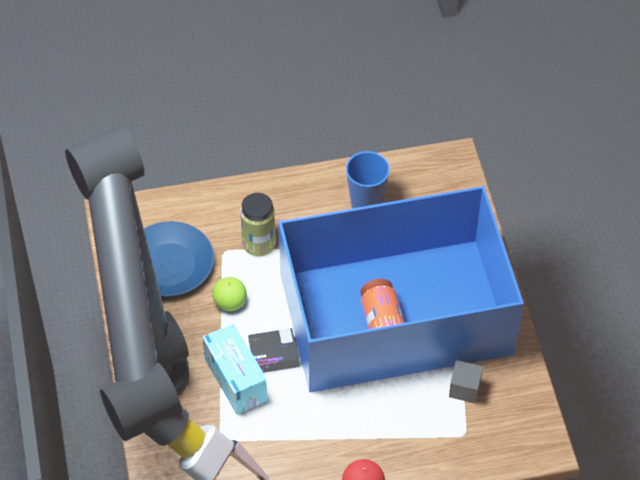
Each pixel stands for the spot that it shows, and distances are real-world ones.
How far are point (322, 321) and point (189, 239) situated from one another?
30.6 cm

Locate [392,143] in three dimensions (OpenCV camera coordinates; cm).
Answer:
(17.3, -23.1, 429.7)

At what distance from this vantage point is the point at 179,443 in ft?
9.12

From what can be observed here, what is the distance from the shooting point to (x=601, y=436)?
3.84m

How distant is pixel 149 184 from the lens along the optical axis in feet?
13.86

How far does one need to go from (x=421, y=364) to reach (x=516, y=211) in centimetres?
105.7

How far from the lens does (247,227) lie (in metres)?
3.30

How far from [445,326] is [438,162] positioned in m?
0.49

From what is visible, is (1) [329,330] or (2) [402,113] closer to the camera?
(1) [329,330]

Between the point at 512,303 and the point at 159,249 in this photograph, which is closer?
the point at 512,303

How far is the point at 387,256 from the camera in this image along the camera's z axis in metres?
3.37

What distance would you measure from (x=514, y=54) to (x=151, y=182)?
38.03 inches

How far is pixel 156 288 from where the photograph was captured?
3030mm

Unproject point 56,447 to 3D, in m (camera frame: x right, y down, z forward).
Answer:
(-0.504, 0.397, 3.435)

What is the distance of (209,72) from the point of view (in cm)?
442.3

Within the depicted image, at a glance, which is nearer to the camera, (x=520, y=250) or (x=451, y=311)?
(x=451, y=311)

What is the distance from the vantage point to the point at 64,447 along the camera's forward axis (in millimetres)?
3815
